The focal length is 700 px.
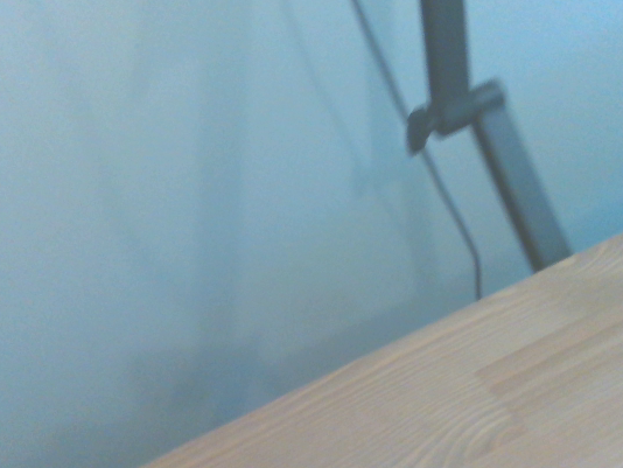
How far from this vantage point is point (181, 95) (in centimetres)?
56.2

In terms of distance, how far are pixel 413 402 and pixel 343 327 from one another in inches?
14.94

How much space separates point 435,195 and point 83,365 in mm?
381

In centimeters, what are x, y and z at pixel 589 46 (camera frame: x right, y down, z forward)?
(26.8, -18.1, 70.0)

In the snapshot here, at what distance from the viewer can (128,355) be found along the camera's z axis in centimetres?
63.7

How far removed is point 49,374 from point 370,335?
33.2cm

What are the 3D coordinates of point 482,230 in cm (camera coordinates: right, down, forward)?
(18.4, -0.4, 76.7)

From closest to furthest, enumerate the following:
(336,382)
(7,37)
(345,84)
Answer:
(336,382) < (7,37) < (345,84)

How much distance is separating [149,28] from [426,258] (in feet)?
1.24

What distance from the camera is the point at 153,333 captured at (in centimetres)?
64.6

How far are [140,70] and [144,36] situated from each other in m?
0.03

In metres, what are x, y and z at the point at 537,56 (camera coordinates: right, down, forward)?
(0.210, -0.165, 0.676)

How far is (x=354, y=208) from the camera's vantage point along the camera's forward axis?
2.271ft

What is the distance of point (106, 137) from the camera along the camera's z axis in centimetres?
55.1

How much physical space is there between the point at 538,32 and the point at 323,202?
25.0 cm

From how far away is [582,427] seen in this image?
344 mm

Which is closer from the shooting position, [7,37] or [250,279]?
[7,37]

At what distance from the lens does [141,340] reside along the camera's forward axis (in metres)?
0.64

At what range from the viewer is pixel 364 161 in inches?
26.41

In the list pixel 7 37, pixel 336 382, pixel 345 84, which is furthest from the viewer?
pixel 345 84

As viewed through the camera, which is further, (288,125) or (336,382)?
(288,125)

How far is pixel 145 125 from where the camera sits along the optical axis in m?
0.56

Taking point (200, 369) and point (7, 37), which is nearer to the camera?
point (7, 37)
